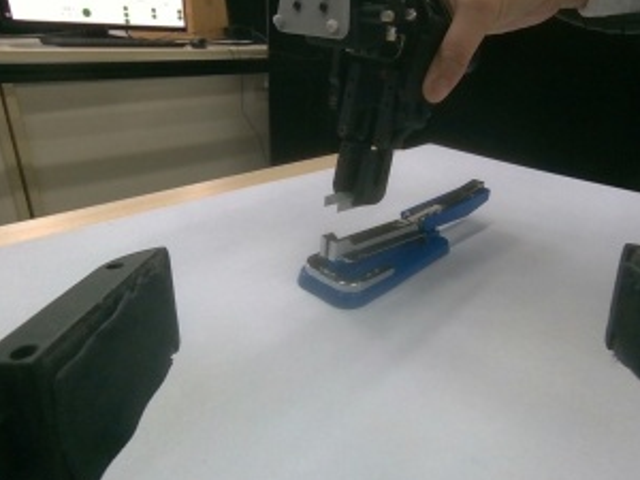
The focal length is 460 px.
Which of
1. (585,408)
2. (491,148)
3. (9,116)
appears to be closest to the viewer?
(585,408)

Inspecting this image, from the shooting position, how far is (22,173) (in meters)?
1.306

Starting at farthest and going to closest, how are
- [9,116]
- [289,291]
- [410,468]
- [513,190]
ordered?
[9,116] → [513,190] → [289,291] → [410,468]

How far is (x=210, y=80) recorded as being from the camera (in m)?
1.559

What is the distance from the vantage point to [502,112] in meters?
0.841

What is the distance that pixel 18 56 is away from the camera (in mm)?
1119

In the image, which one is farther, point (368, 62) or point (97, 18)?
point (97, 18)

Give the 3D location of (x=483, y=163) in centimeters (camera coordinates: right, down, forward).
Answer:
(23.4, -11.0, 64.8)

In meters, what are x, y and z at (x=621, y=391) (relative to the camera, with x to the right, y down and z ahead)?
(0.166, 0.083, 0.244)

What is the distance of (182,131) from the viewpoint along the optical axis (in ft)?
5.098

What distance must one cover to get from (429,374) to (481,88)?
76.0 cm

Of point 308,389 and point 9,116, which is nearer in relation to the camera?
point 308,389

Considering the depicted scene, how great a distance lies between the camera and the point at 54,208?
1.392 m

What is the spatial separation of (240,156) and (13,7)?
765mm

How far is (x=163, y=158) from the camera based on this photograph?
154.7 centimetres

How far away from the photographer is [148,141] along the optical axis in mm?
1496

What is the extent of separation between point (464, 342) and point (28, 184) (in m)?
1.398

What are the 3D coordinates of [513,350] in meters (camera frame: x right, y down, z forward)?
(0.117, 0.067, 0.274)

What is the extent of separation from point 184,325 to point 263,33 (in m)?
1.514

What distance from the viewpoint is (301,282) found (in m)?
0.333

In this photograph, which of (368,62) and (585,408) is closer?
(585,408)

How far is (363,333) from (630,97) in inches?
25.98

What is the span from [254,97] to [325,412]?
1.592m
